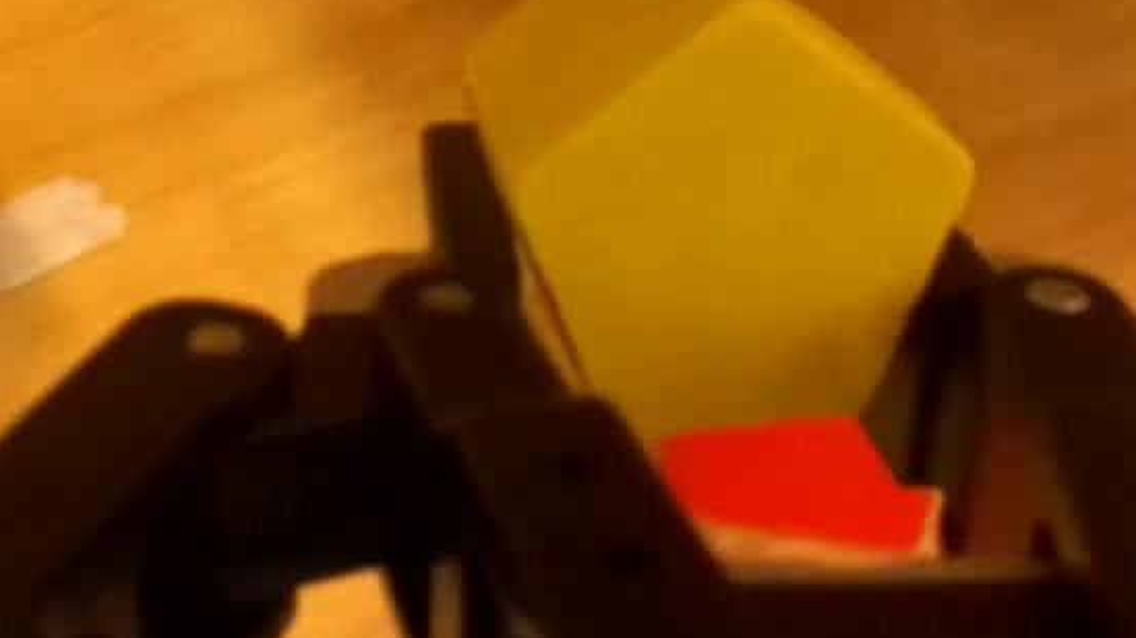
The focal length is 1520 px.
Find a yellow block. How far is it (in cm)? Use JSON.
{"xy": [731, 179], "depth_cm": 13.4}
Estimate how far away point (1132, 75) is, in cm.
20.3
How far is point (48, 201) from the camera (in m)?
0.235
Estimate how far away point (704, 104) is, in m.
0.132
